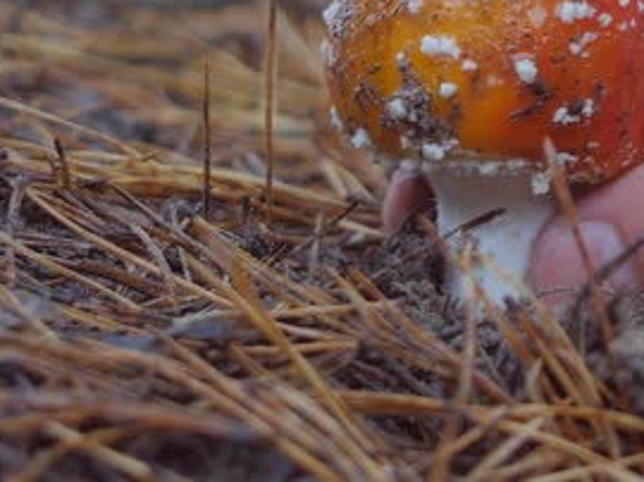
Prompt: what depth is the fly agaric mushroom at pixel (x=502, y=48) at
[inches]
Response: The fly agaric mushroom at pixel (x=502, y=48) sits 8.8 inches from the camera.

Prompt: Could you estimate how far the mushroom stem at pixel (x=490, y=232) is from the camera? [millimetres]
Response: The mushroom stem at pixel (x=490, y=232) has a depth from the camera of 252 millimetres.

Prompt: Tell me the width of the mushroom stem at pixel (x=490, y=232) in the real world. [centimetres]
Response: Edge to edge, the mushroom stem at pixel (x=490, y=232) spans 1.8 centimetres.

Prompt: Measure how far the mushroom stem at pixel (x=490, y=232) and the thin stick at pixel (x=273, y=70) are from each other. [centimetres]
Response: The distance of the mushroom stem at pixel (x=490, y=232) from the thin stick at pixel (x=273, y=70) is about 5.2 centimetres.

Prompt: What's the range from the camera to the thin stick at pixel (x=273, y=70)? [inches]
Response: Measured from the camera, the thin stick at pixel (x=273, y=70) is 10.7 inches away.

